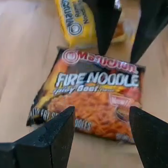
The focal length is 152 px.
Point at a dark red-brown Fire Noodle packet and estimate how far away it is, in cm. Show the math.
Position in the image: (93, 95)
Opposite edges: (42, 85), (140, 103)
Apparent size = √((140 − 42)² + (103 − 85)²) = 100 px
True size ≈ 12.5 cm
Distance = focal length × true size ÷ apparent size = 152 × 12.5 ÷ 100 = 19.0 cm
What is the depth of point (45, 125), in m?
0.075
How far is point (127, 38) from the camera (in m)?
0.267
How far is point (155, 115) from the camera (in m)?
0.209
